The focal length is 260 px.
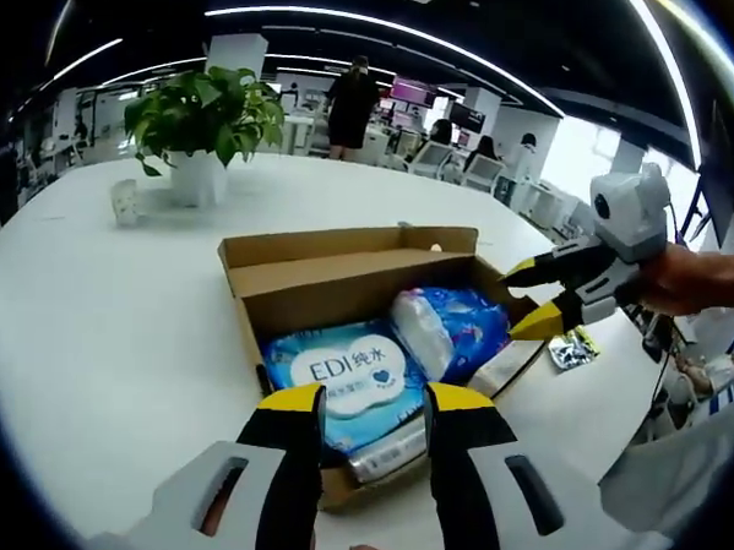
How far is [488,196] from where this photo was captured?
1143 mm

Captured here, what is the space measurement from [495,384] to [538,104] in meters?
6.988

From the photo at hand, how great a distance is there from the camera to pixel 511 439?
0.060 metres

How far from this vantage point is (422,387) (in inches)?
8.86

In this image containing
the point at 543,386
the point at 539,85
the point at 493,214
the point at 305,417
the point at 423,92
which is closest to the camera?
the point at 305,417

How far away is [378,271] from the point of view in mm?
246

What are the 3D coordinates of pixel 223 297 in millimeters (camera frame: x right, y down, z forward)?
(-179, 28, 288)

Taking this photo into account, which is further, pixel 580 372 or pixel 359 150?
pixel 359 150

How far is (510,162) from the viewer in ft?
10.479

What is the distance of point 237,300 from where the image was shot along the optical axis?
175 mm

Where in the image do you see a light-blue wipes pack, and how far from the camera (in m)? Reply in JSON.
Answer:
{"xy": [343, 379], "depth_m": 0.211}

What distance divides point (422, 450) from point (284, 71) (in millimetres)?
7341

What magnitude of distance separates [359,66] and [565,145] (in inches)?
189.42

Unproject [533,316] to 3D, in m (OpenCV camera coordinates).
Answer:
(0.135, 0.034, 0.178)

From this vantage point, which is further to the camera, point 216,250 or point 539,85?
point 539,85

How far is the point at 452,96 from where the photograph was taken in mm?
5665

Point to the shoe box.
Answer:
[343, 268]

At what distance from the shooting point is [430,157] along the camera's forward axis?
2464mm

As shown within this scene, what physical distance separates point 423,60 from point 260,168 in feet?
19.562

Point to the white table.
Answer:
[86,299]
